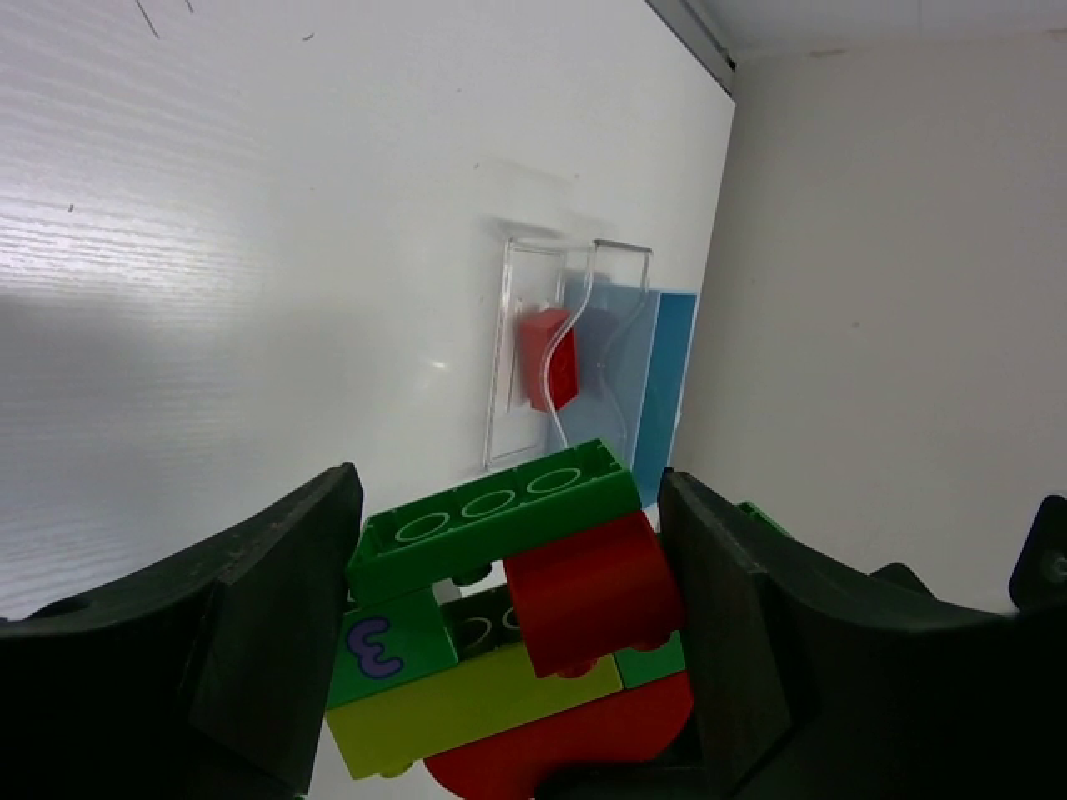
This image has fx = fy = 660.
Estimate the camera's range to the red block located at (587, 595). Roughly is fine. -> 12 cm
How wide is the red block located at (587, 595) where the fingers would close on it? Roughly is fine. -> 3 cm
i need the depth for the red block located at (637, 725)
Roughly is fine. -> 15 cm
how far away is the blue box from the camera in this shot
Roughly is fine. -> 45 cm
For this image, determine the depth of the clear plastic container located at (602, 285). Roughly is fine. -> 46 cm
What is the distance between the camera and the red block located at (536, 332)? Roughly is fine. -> 42 cm
